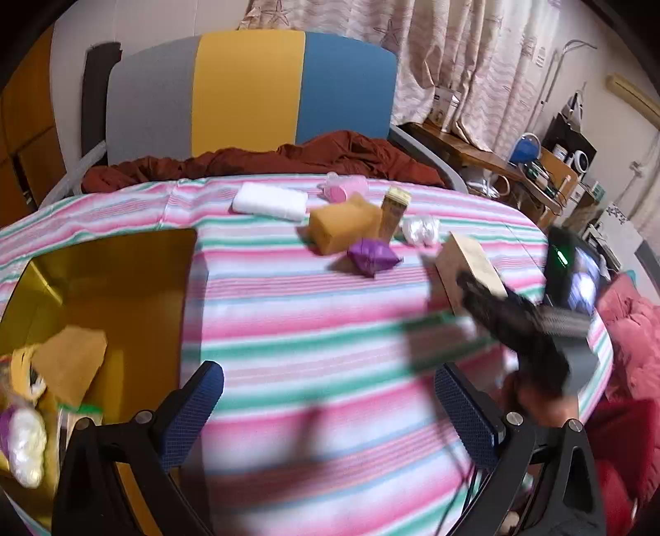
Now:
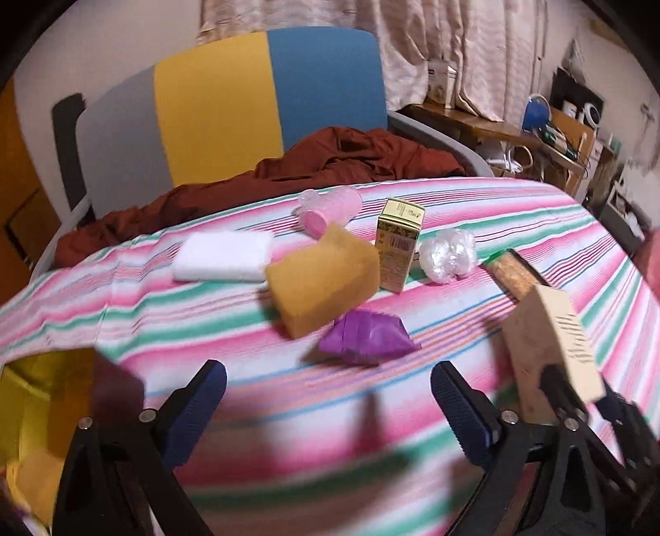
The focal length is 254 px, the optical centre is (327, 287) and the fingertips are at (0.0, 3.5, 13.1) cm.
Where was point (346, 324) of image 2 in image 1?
[363, 242]
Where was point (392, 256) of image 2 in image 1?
[388, 219]
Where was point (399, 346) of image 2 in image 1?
[392, 256]
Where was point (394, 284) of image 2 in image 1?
[385, 239]
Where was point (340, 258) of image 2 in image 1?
[359, 211]
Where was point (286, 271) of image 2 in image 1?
[326, 211]
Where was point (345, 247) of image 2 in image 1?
[362, 207]
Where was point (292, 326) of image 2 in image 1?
[325, 245]
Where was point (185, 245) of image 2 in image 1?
[242, 188]
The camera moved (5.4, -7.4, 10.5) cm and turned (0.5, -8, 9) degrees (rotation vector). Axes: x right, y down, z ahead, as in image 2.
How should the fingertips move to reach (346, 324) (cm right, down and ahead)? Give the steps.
Same point in image 1: (363, 242)
Lens distortion: small
With the camera's turn undone = (363, 242) rotated by (-0.5, 8, -9) degrees = (392, 235)
Disparity in y = 235 − 324 = -89 px
Pixels from centre = 235 − 287 = -52 px
Depth = (focal length × move down − pixels from centre × move ahead) ÷ disparity = (254 × (-7.4) − (-52) × 10.5) ÷ (-89) = (-1879.6 − (-546)) ÷ (-89) = -1333.6 ÷ (-89) = 15.0 cm
Right of the camera = (x − centre x) × depth ÷ focal length = (346 − 327) × 15.0 ÷ 254 = 1.1 cm
Down from the camera = (y − centre y) × depth ÷ focal length = (324 − 287) × 15.0 ÷ 254 = 2.2 cm
From the fingertips = (right, down, depth) − fingertips = (1.1, 2.2, 15.0) − (0.0, 3.5, 13.1) = (1.1, -1.3, 1.9) cm
Between the fingers? no
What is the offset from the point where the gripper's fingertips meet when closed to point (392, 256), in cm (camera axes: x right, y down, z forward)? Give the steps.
Same point in image 1: (388, 219)
Lens distortion: too large to triangulate
Estimated depth ≈ 18.4 cm
Right of the camera = (x − centre x) × depth ÷ focal length = (392 − 327) × 18.4 ÷ 254 = 4.7 cm
Down from the camera = (y − centre y) × depth ÷ focal length = (256 − 287) × 18.4 ÷ 254 = -2.2 cm
From the fingertips = (right, down, depth) − fingertips = (4.7, -2.2, 18.4) − (0.0, 3.5, 13.1) = (4.7, -5.7, 5.3) cm
Between the fingers? no
